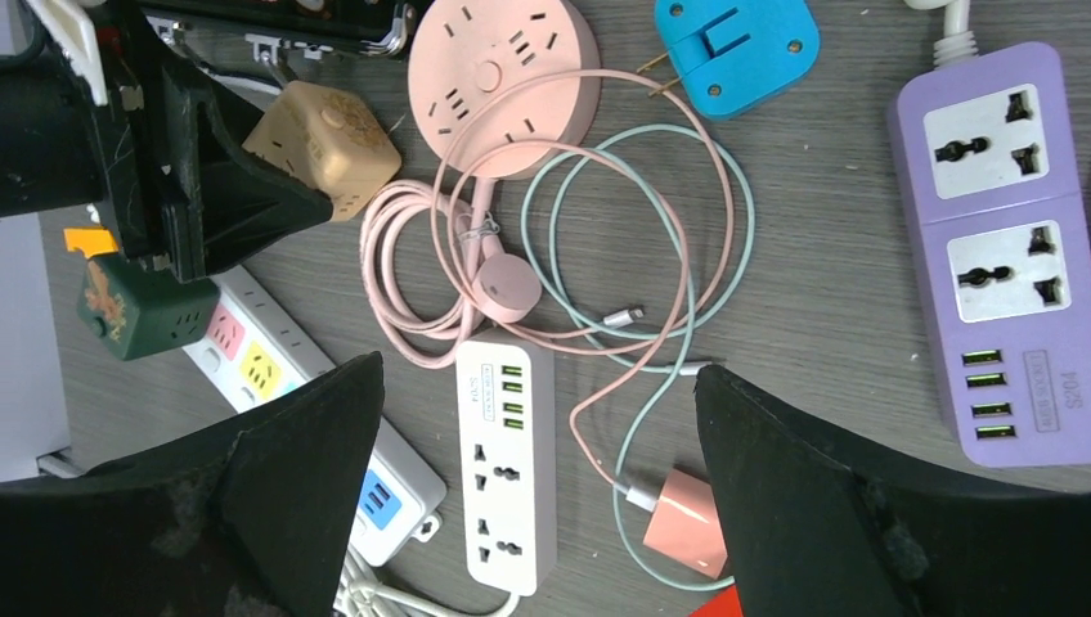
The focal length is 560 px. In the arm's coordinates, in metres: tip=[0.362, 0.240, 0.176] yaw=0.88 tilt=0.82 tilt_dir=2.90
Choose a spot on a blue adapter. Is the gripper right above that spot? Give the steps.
Blue adapter: at (744, 44)
Where the gripper would land: (672, 297)
Error right in the image ≈ 0.033 m
Error up in the image ≈ 0.115 m
Image right, in the arm's axes = (cos(yaw), sin(yaw)) = (cos(0.88), sin(0.88)) = (0.637, 0.771)
Image up, in the arm's axes = (-sin(yaw), cos(yaw)) = (-0.771, 0.637)
Move = error right × image right + error up × image up = 0.033 × (0.637, 0.771) + 0.115 × (-0.771, 0.637) = (-0.068, 0.099) m
New position = tip + move = (0.362, 0.240) + (-0.068, 0.099) = (0.294, 0.339) m
Distance to move = √((-0.068)² + 0.099²) = 0.120 m
Lined up (within 0.02 m)? 0.120 ≥ 0.02, so no
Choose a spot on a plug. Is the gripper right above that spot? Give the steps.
Plug: at (319, 138)
Where the gripper would land: (672, 297)
Error right in the image ≈ -0.170 m
Error up in the image ≈ 0.082 m
Image right, in the arm's axes = (cos(yaw), sin(yaw)) = (cos(0.88), sin(0.88)) = (0.637, 0.771)
Image up, in the arm's axes = (-sin(yaw), cos(yaw)) = (-0.771, 0.637)
Move = error right × image right + error up × image up = -0.170 × (0.637, 0.771) + 0.082 × (-0.771, 0.637) = (-0.172, -0.079) m
New position = tip + move = (0.362, 0.240) + (-0.172, -0.079) = (0.190, 0.161) m
Distance to move = √((-0.172)² + (-0.079)²) = 0.189 m
Lined up (within 0.02 m)? 0.189 ≥ 0.02, so no
